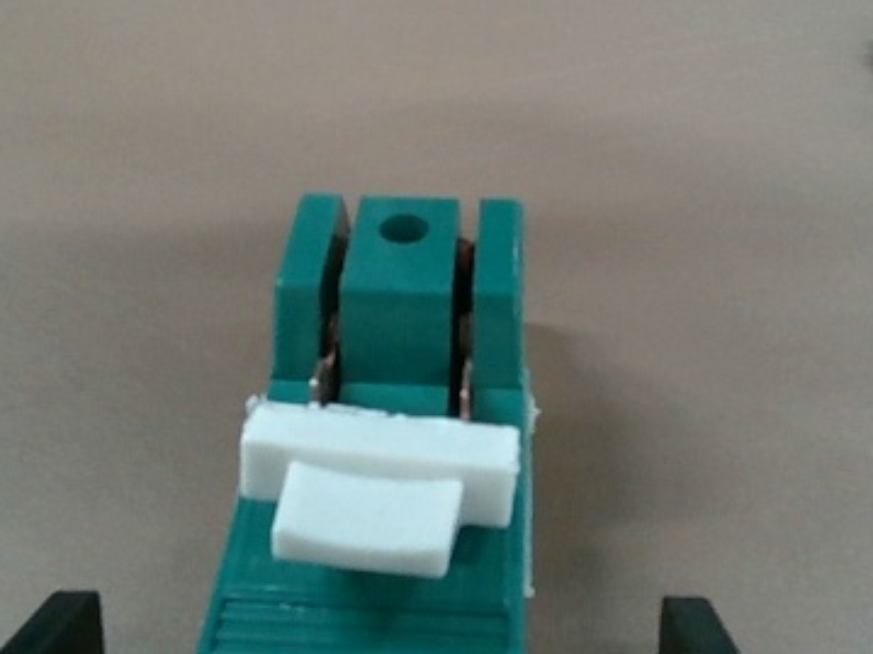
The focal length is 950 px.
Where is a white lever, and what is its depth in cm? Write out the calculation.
Pixel: (373, 487)
Opposite edges: (242, 474), (512, 506)
Apparent size = √((512 − 242)² + (506 − 474)²) = 272 px
Real size ≈ 3.7 cm
Depth = focal length × real size ÷ apparent size = 950 × 3.7 ÷ 272 = 12.9 cm
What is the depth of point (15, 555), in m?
0.170
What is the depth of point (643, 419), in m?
0.194
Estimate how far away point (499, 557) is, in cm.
12.8
